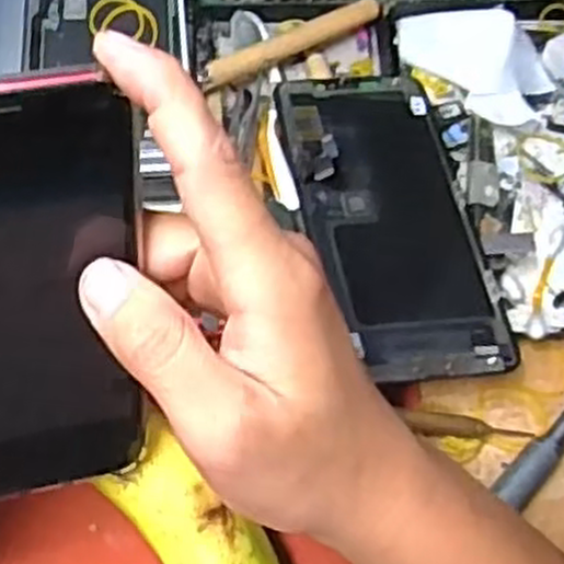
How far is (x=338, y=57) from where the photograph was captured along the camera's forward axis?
457mm

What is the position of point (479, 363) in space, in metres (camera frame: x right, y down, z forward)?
(0.076, 0.032, 0.370)

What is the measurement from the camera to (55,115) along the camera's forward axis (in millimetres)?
241

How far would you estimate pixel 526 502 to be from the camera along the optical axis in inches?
14.64

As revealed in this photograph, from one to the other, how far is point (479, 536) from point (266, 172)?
19.0cm

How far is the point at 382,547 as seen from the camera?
0.28 m

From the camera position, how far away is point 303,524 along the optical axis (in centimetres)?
26.7

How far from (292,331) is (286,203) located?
0.15 m

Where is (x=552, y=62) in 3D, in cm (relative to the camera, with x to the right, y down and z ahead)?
(13.0, -10.9, 46.1)

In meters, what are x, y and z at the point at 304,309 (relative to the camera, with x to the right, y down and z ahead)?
(0.006, 0.008, 0.254)

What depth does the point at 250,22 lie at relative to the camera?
0.44 metres

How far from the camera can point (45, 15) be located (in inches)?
15.99

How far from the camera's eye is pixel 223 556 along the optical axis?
0.31 meters

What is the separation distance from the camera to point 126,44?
23.7 centimetres
